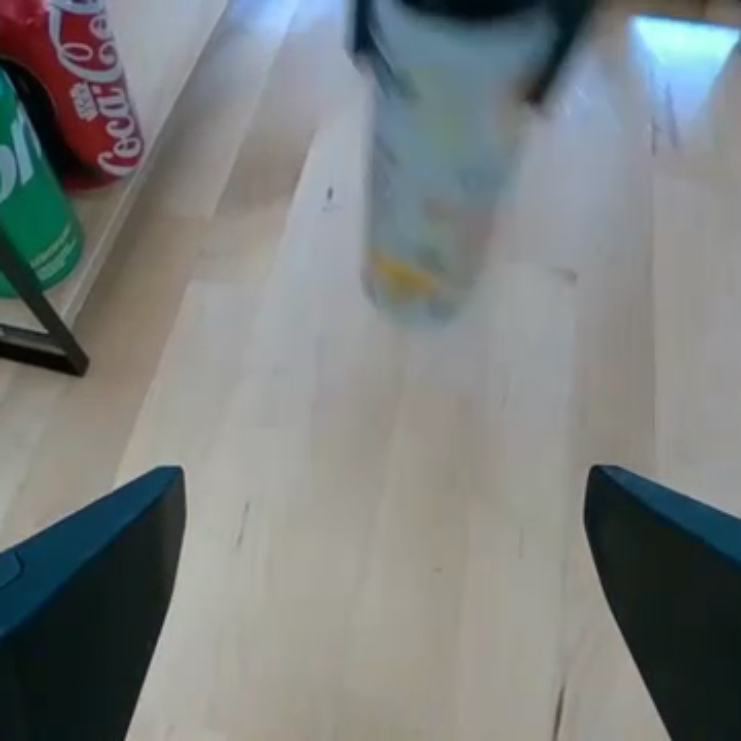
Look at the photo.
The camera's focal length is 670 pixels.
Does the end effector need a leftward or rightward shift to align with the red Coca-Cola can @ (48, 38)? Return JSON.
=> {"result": "left"}
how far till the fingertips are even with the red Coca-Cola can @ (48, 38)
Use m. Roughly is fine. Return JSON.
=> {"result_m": 0.24}
